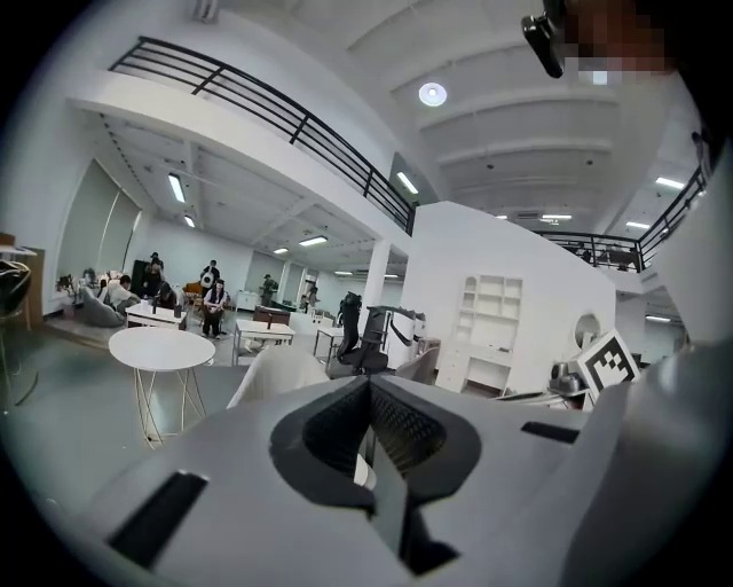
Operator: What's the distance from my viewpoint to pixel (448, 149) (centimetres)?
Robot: 375.1
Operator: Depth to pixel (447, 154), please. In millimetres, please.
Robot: 3927
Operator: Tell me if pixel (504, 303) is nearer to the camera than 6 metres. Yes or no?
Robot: yes
